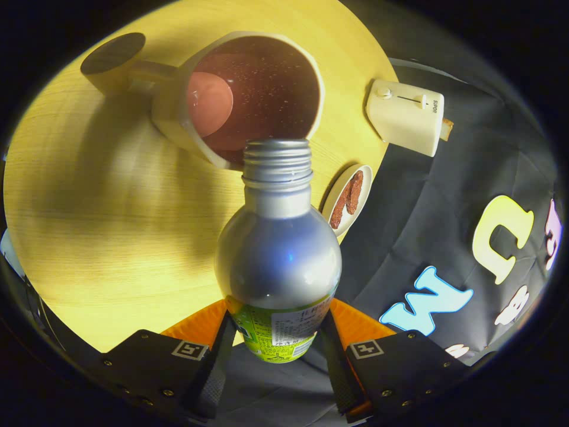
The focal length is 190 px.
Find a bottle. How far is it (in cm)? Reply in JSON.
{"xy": [277, 255], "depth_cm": 7.2}
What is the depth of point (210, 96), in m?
0.14
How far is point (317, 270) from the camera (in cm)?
7.5
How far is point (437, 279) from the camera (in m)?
0.48
